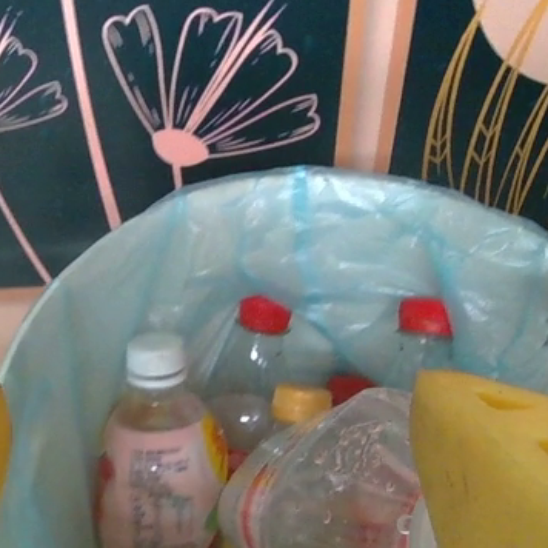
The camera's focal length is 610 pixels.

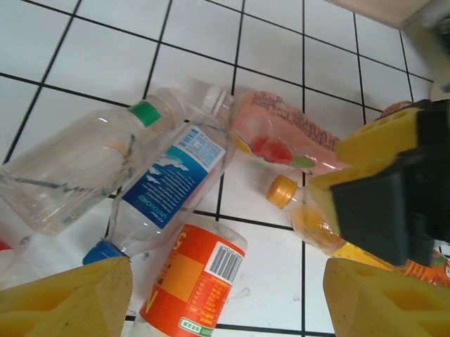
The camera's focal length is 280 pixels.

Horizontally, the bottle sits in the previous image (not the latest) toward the left.
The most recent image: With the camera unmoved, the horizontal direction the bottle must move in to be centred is right.
